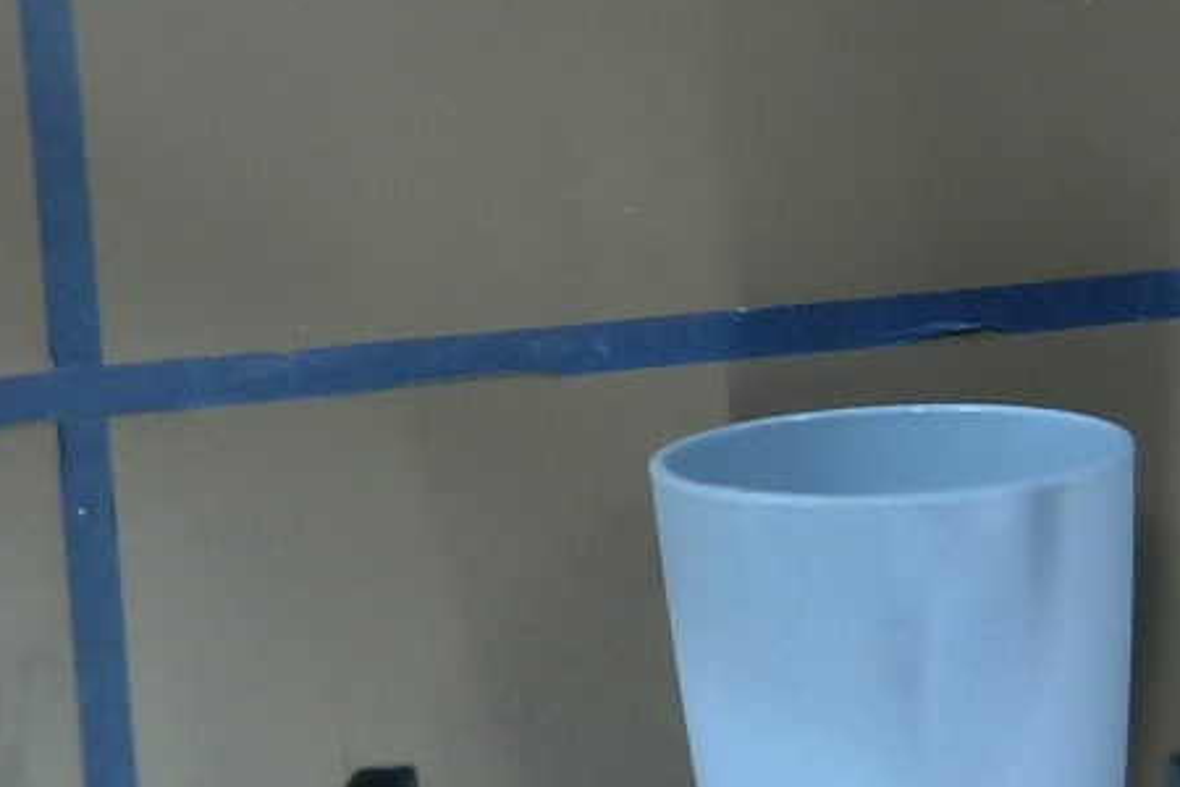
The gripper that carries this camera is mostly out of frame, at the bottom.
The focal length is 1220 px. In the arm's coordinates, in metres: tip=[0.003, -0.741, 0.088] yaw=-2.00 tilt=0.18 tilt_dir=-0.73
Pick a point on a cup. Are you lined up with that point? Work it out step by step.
Cup: pixel (900, 581)
Going straight down, the gripper lands at: (761, 734)
Error right in the picture ≈ 0.020 m
Error up in the picture ≈ 0.024 m
Picture right, in the arm's axes = (cos(yaw), sin(yaw)) = (cos(-2.00), sin(-2.00)) = (-0.416, -0.909)
Picture up, in the arm's axes = (-sin(yaw), cos(yaw)) = (0.909, -0.416)
Move = error right × picture right + error up × picture up = 0.020 × (-0.416, -0.909) + 0.024 × (0.909, -0.416) = (0.013, -0.028) m
Goal = tip + move = (0.003, -0.741) + (0.013, -0.028) = (0.016, -0.769) m
Distance to move = √(0.013² + (-0.028)²) = 0.031 m
Lined up (within 0.02 m)? 0.031 ≥ 0.02, so no
